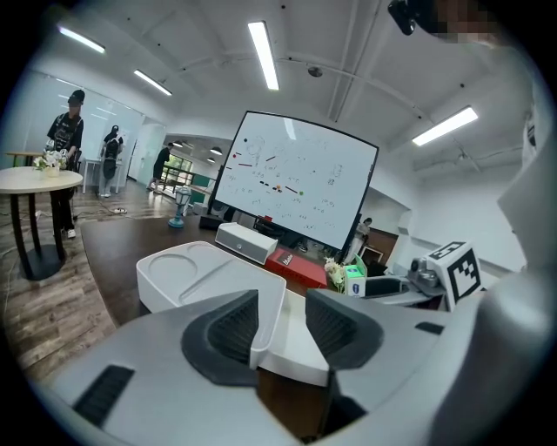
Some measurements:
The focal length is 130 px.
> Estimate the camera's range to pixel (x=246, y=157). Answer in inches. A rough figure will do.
40 inches
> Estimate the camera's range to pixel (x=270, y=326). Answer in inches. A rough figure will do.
7 inches
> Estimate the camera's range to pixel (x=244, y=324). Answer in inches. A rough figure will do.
3 inches
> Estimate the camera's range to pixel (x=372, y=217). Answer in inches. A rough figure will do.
125 inches
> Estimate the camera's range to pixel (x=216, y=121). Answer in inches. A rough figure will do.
117 inches
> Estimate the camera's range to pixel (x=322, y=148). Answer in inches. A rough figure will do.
36 inches
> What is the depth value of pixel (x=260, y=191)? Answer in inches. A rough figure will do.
40 inches
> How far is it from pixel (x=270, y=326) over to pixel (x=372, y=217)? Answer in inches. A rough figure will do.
156 inches
